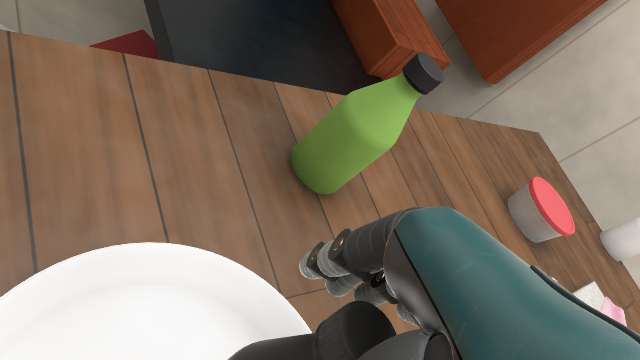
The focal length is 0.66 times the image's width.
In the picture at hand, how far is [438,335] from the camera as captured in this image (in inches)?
3.89

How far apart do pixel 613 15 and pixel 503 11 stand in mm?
302

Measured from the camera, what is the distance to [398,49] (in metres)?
1.156

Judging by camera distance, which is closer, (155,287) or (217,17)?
(155,287)

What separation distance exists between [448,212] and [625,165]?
1366 millimetres

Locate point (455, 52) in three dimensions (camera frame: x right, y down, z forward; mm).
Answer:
(504, -474, 1598)

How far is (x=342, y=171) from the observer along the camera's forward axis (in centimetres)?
44.5

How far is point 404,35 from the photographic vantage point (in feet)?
3.924

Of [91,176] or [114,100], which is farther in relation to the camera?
[114,100]

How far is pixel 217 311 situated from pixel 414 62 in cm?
26.3

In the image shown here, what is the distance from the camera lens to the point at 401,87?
39.2 centimetres

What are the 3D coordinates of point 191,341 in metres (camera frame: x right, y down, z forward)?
(-0.089, 0.112, 0.299)

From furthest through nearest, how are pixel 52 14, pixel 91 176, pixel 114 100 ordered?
1. pixel 52 14
2. pixel 114 100
3. pixel 91 176

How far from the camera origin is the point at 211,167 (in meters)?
0.408

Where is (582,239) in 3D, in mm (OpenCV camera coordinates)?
(567, 129, 929)

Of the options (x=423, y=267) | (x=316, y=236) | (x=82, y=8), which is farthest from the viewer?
(x=82, y=8)

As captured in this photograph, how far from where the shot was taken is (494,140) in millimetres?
911

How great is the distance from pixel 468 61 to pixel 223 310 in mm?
1486

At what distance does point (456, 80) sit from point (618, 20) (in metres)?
0.512

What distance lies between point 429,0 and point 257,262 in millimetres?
1583

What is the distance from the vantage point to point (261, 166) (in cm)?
44.9

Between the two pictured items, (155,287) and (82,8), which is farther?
(82,8)

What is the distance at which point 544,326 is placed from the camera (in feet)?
0.255
